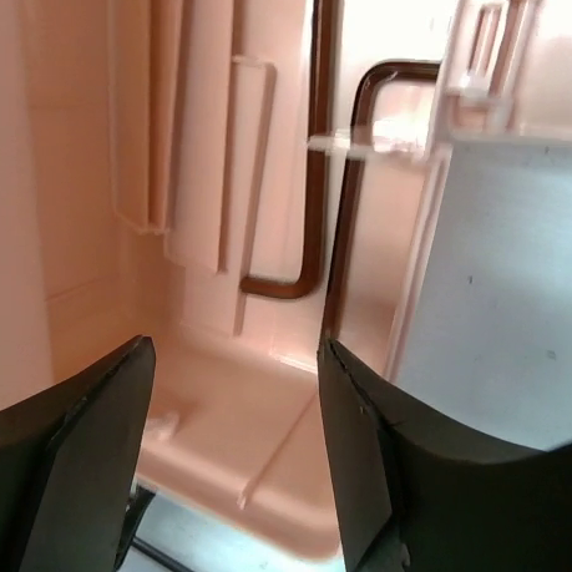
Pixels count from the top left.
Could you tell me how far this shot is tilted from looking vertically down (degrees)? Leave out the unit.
29
